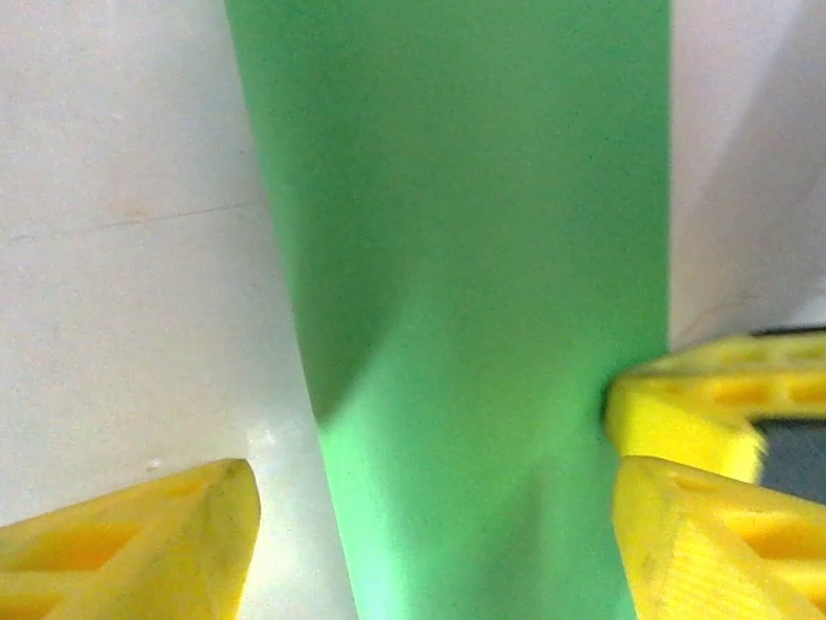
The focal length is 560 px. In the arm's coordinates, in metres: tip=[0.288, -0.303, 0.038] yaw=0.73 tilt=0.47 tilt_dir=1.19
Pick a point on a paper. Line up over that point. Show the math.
Paper: at (467, 223)
Spot straight below the gripper: (392, 431)
Error right in the picture: about 0.016 m
Error up in the picture: about 0.041 m
Picture right, in the arm's axes = (cos(yaw), sin(yaw)) = (cos(0.73), sin(0.73)) = (0.745, 0.667)
Picture up, in the arm's axes = (-sin(yaw), cos(yaw)) = (-0.667, 0.745)
Move = error right * picture right + error up * picture up = 0.016 * (0.745, 0.667) + 0.041 * (-0.667, 0.745) = (-0.015, 0.041) m
Goal = tip + move = (0.288, -0.303) + (-0.015, 0.041) = (0.273, -0.262) m
Distance to move = sqrt((-0.015)^2 + 0.041^2) = 0.044 m
Lined up before the move (within 0.02 m)? 0.044 >= 0.02, so no
